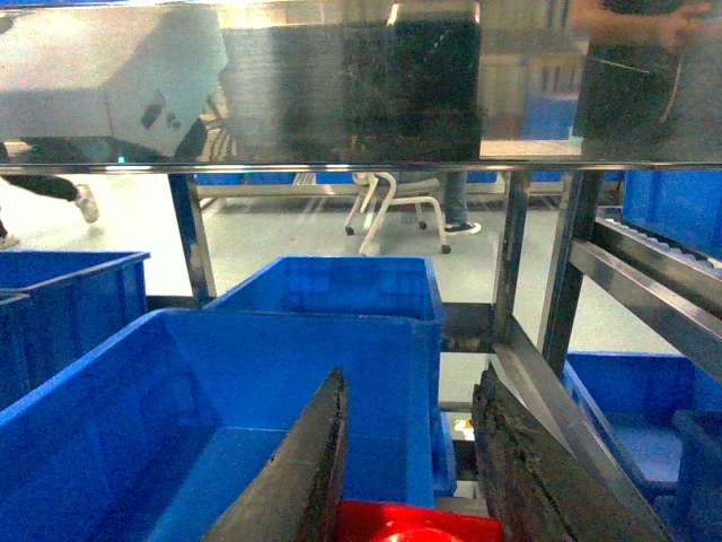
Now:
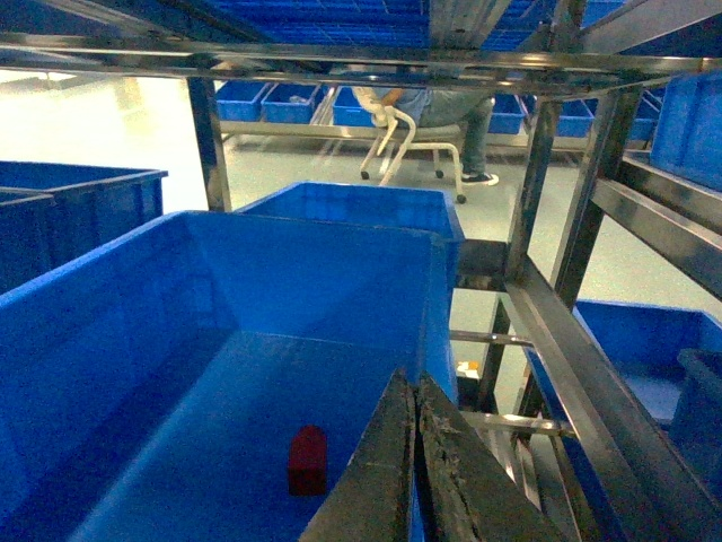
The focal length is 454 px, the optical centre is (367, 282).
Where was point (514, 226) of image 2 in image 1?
[498, 287]
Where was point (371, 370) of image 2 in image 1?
[361, 464]
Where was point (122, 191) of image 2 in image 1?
[103, 278]
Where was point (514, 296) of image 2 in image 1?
[503, 359]
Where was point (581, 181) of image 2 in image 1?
[559, 241]
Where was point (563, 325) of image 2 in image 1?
[552, 389]
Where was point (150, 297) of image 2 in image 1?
[128, 406]
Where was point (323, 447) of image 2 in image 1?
out of view
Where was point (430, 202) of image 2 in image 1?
[412, 270]
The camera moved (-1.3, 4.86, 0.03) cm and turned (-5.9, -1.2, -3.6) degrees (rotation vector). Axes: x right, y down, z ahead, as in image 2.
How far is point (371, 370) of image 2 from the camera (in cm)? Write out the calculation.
Same point in image 1: (361, 464)
Lens distortion: small
With the camera's turn undone = (361, 464) rotated by (5.9, 1.2, 3.6) degrees = (361, 411)
Disparity in y = 411 − 370 = 41 px
Pixels from centre = 411 − 282 = 129 px
Depth = (focal length × move down − pixels from centre × move ahead) / disparity = (454 × 4.86 − 129 × 0.03) / 41 = (2206.44 − 3.87) / 41 = 2202.57 / 41 = 53.7 cm
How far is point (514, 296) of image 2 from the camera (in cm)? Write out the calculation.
Same point in image 1: (503, 359)
Lens distortion: small
With the camera's turn undone = (503, 359) rotated by (5.9, 1.2, 3.6) degrees = (508, 321)
Disparity in y = 321 − 296 = 25 px
Pixels from centre = 321 − 282 = 39 px
Depth = (focal length × move down − pixels from centre × move ahead) / disparity = (454 × 4.86 − 39 × 0.03) / 25 = (2206.44 − 1.17) / 25 = 2205.27 / 25 = 88.2 cm
